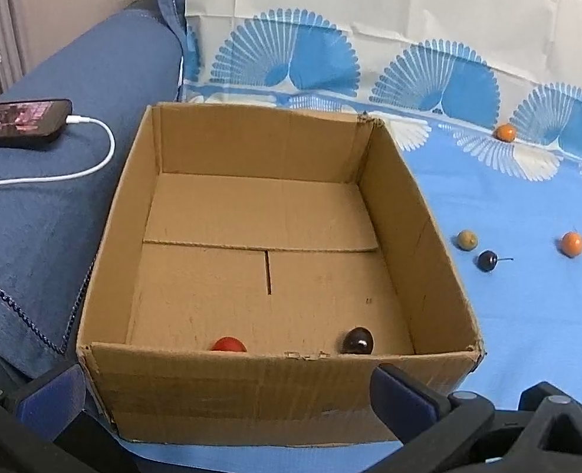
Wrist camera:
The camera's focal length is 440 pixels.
Operator: Which sits closer to the camera, the open cardboard box near [136, 197] or the stem near [507, 259], in this frame?
Robot: The open cardboard box.
Operator: am i right that the dark fruit near [357, 340] is further from camera than the pale patterned cover near [419, 3]
Robot: Nope.
Operator: The greenish fruit near [466, 240] vs the spot at [292, 341]: is the first one farther from the camera?
Robot: Yep.
